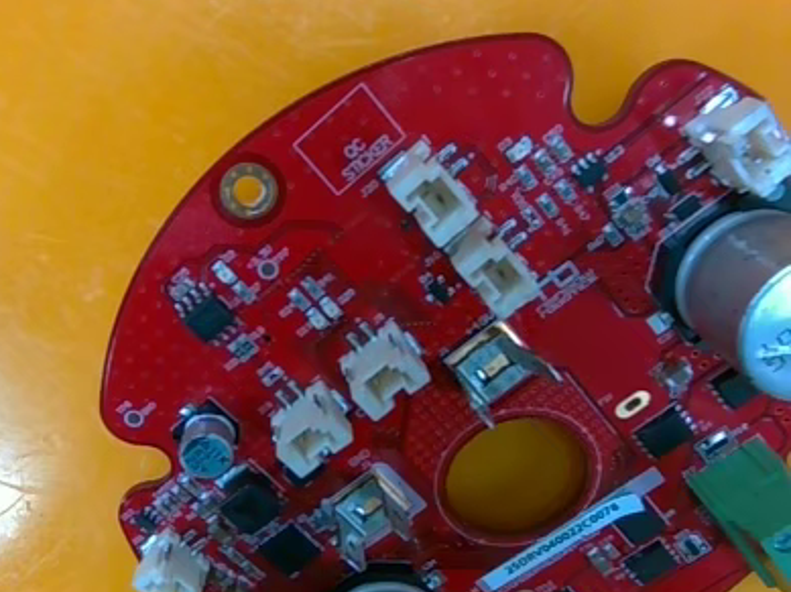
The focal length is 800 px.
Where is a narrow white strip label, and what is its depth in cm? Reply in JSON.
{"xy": [602, 515], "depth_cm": 10.5}
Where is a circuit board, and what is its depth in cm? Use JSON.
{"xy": [324, 334], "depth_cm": 9.2}
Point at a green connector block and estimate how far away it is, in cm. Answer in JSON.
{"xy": [751, 497], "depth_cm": 9.4}
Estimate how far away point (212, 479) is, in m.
0.101
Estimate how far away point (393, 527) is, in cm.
9.5
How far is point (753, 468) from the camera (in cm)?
9.6
